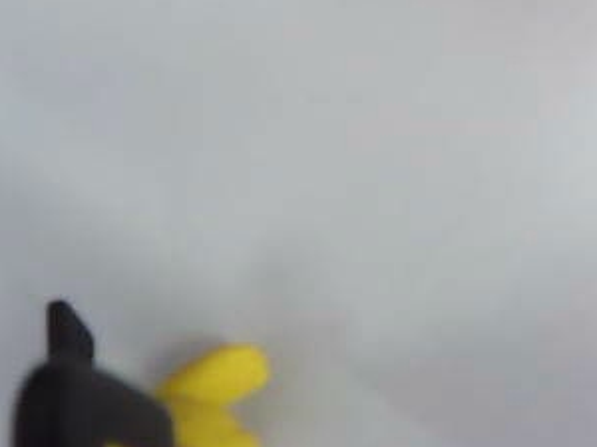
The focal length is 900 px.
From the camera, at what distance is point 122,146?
0.133 meters

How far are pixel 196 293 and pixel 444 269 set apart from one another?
35 mm

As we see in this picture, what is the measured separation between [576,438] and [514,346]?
0.014 metres

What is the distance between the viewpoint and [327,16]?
129 millimetres

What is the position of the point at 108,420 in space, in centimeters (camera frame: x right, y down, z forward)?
(-1.6, 1.7, 7.9)

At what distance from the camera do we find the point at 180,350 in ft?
0.429

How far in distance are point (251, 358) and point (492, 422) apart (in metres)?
0.033

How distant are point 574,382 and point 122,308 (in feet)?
0.206

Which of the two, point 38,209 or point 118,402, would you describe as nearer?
point 118,402

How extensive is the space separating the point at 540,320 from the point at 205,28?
62mm

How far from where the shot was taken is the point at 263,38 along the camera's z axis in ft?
0.427

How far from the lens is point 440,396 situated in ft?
0.411

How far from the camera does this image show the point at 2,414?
13.5 centimetres

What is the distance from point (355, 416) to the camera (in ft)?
0.416

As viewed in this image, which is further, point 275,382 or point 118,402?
point 275,382

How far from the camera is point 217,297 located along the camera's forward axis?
130mm

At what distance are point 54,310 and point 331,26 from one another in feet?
0.181

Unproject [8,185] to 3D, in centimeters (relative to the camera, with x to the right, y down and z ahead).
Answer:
(-4.4, -0.6, 13.5)

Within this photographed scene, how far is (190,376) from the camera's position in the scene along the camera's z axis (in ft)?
0.392

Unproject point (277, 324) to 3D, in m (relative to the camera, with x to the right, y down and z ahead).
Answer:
(-0.003, 0.014, 0.129)

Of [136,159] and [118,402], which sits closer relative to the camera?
[118,402]
